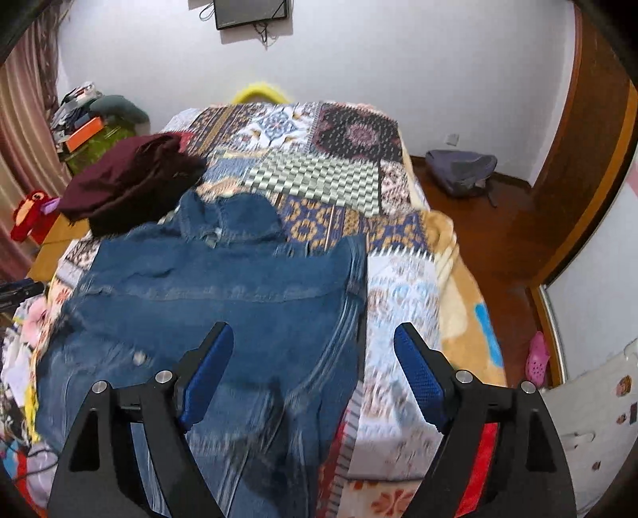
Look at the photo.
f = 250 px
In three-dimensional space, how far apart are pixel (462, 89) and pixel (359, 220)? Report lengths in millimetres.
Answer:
1416 millimetres
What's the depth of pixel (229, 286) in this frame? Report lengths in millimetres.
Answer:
303 millimetres
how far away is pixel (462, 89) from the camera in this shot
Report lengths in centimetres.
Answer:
100.9 centimetres
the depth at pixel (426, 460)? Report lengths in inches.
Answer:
5.3 inches
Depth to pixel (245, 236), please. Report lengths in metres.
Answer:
0.361 metres
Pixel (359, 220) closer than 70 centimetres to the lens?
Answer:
Yes
